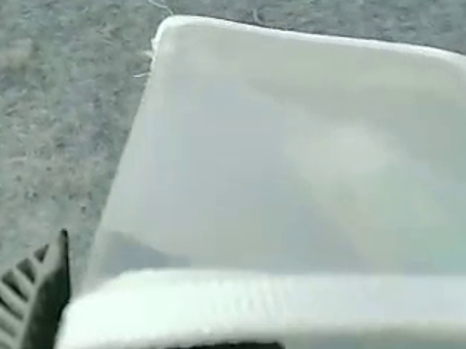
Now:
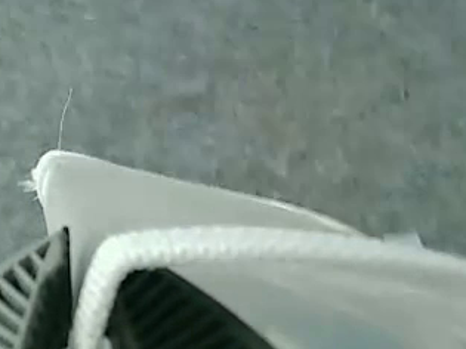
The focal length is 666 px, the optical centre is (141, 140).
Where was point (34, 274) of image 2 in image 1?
on the gripper
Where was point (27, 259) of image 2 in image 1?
on the gripper
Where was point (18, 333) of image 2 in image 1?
on the gripper
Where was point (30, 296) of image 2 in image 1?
on the gripper
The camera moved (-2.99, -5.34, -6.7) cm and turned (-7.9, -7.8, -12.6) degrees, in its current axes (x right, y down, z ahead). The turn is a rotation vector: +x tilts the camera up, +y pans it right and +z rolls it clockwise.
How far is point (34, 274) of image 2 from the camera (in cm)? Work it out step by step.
Match in image 1: it moves with the camera, so can't triangulate
Estimated depth ≈ 11.8 cm
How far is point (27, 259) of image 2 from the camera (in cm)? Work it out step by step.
Match in image 1: it moves with the camera, so can't triangulate
Estimated depth ≈ 12.1 cm
